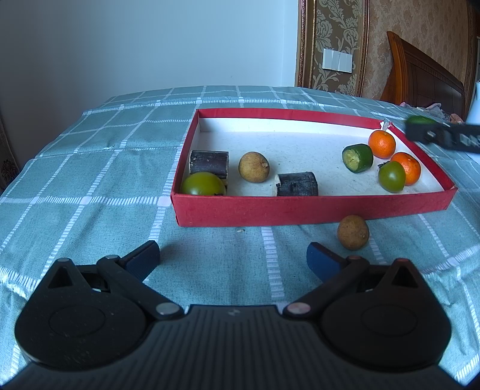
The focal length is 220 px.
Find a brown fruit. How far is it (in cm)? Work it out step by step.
Pixel: (253, 166)
Opposite edges: (254, 151), (254, 183)
Span in pixels = 183 − 151 = 32 px
Physical span ≈ 2.9 cm
Distance = focal length × physical span ÷ span in pixels = 220 × 2.9 ÷ 32 = 19.9 cm
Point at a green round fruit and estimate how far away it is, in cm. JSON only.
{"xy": [391, 176], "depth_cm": 19.7}
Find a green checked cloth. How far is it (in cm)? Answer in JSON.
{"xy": [89, 167], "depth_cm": 24.5}
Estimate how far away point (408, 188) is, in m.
0.217
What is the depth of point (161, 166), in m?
0.245
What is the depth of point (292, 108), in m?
0.429
